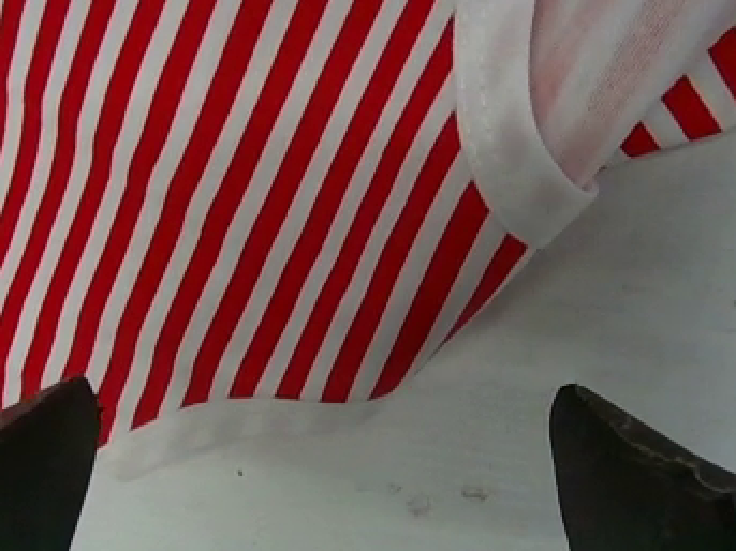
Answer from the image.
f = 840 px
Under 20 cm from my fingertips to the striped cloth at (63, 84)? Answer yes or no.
yes

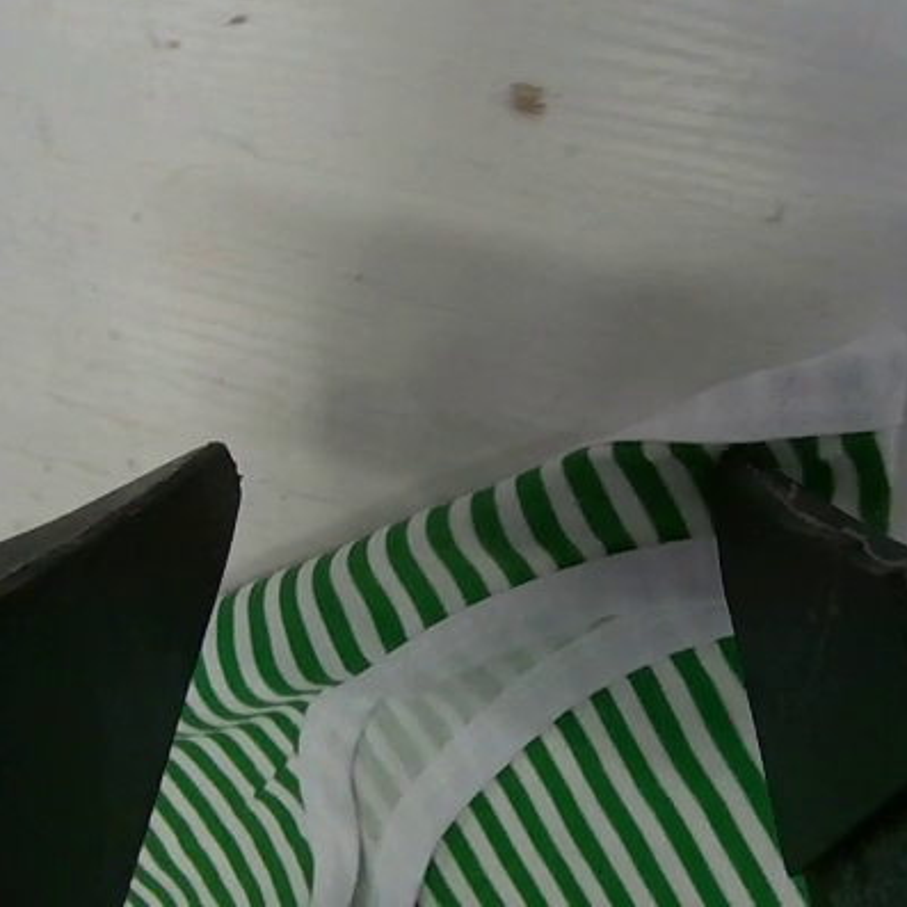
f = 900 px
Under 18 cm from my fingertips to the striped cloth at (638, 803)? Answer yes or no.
yes

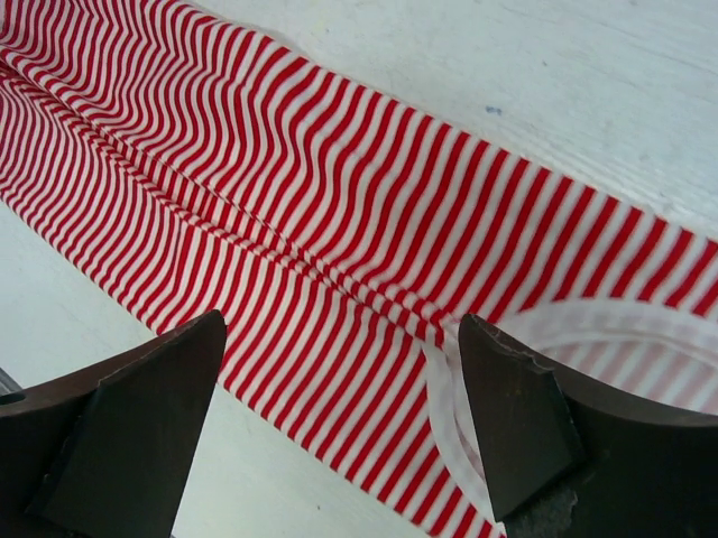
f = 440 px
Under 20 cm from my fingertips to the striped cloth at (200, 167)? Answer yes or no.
yes

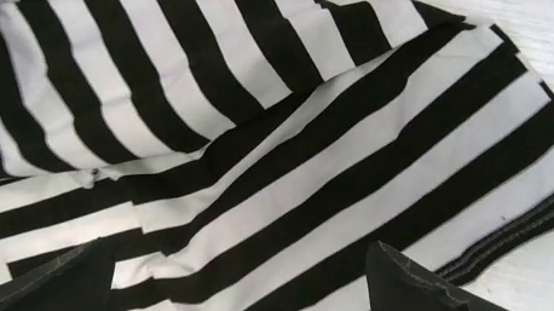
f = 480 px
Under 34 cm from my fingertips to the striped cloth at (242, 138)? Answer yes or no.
yes

